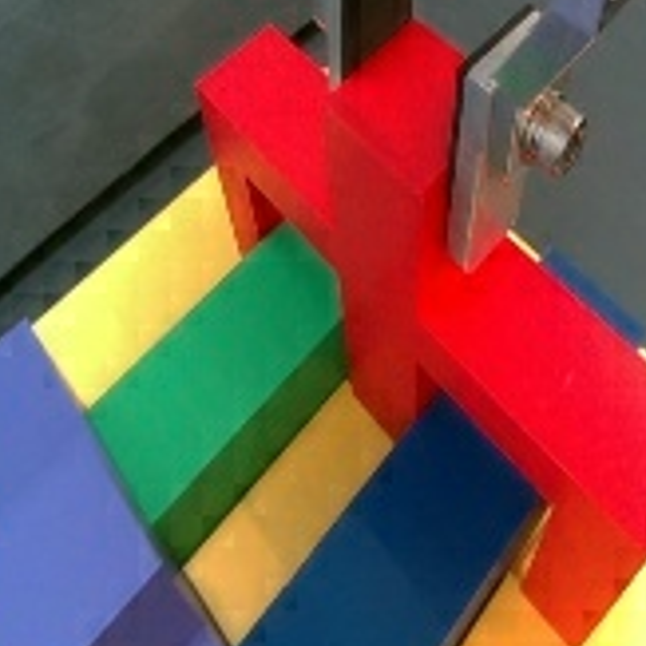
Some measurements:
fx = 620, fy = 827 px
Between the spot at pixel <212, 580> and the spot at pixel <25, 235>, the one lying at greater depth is the spot at pixel <25, 235>.
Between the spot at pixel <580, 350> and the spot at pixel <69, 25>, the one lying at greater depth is the spot at pixel <69, 25>.
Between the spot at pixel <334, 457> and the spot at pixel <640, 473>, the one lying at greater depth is the spot at pixel <334, 457>.
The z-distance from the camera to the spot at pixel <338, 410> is 8 inches.
